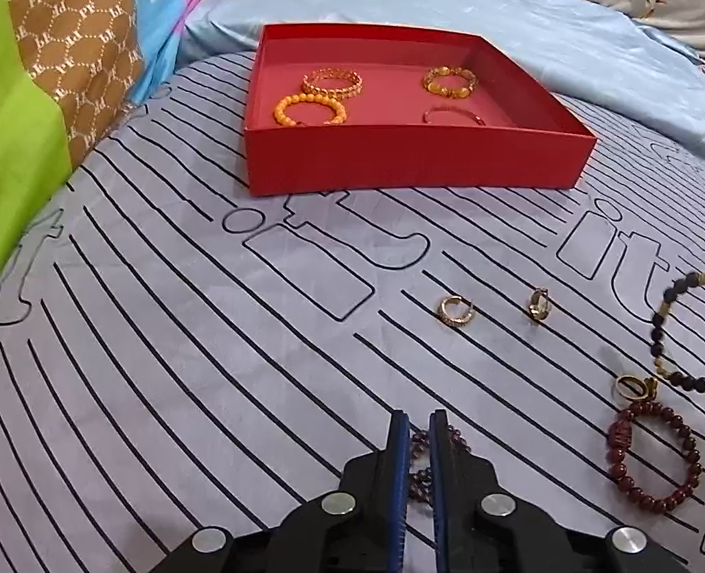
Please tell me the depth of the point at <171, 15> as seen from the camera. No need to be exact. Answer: about 40 cm
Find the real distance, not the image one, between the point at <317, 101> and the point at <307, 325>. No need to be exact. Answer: about 23 cm
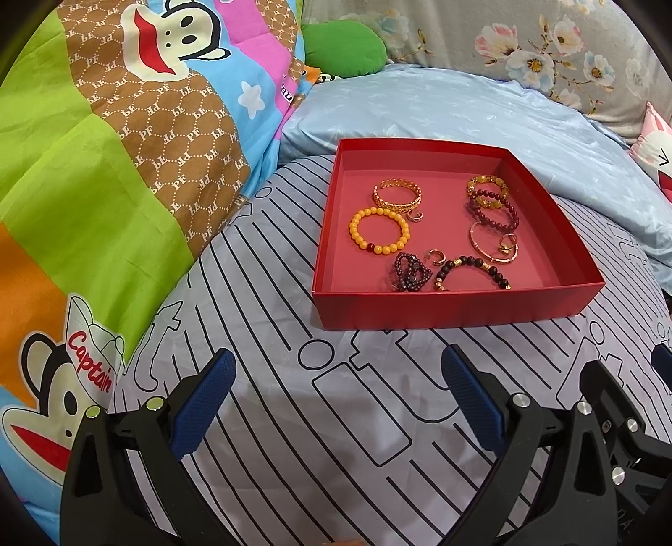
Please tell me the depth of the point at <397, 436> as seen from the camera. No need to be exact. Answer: about 14 cm
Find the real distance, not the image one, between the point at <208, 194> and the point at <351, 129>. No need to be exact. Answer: about 23 cm
